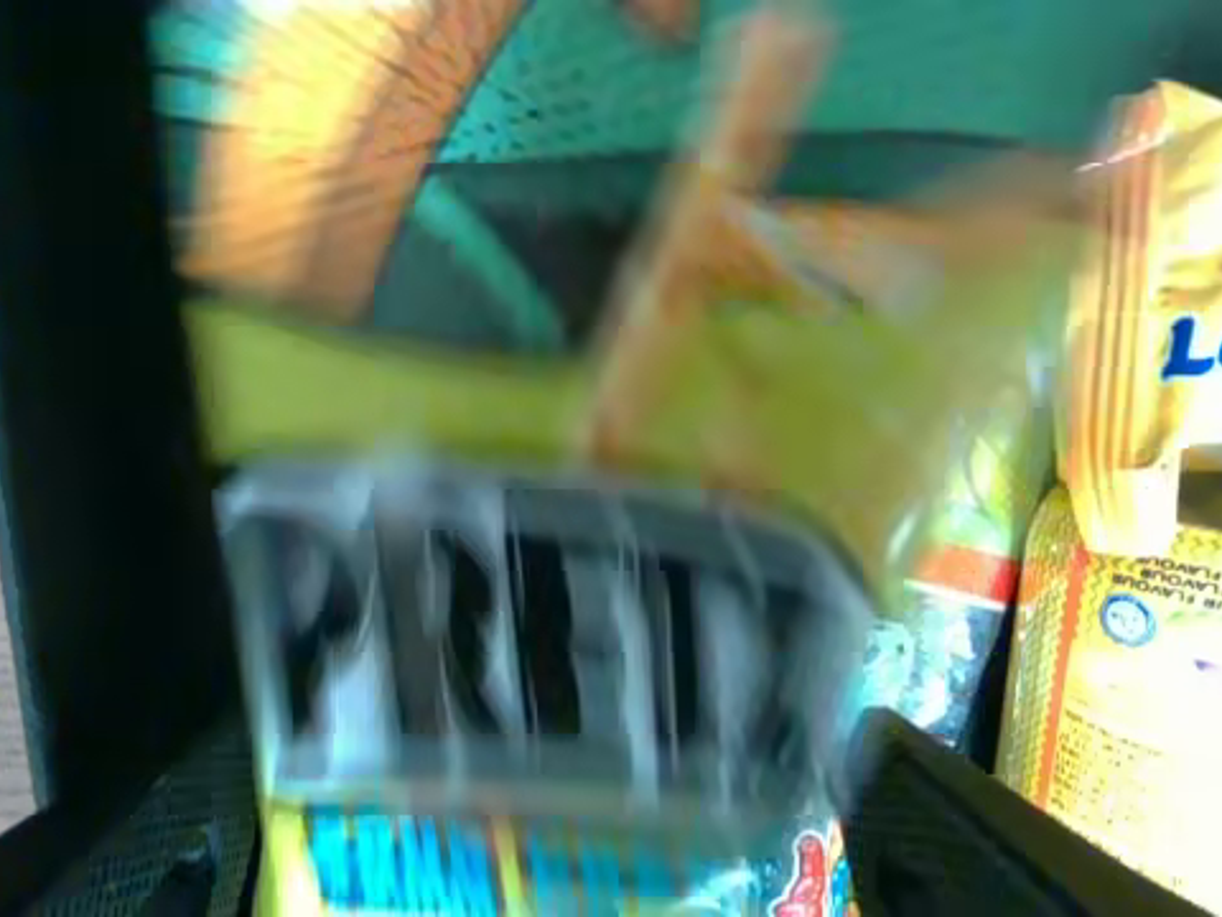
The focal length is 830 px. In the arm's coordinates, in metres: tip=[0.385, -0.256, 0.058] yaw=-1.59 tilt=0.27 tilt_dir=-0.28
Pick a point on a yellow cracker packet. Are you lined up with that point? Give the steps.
Yellow cracker packet: pixel (1207, 342)
Spot straight below the gripper: (535, 752)
Offset right in the picture ~ 0.094 m
Offset up in the picture ~ 0.047 m
Picture right, in the arm's axes = (cos(yaw), sin(yaw)) = (cos(-1.59), sin(-1.59)) = (-0.019, -1.000)
Picture up, in the arm's axes = (-sin(yaw), cos(yaw)) = (1.000, -0.019)
Move = offset right * picture right + offset up * picture up = 0.094 * (-0.019, -1.000) + 0.047 * (1.000, -0.019) = (0.045, -0.095) m
Target = tip + move = (0.385, -0.256) + (0.045, -0.095) = (0.430, -0.351) m
Length of the move = sqrt(0.045**2 + (-0.095)**2) = 0.105 m
Lined up (within 0.02 m)? 0.105 >= 0.02, so no
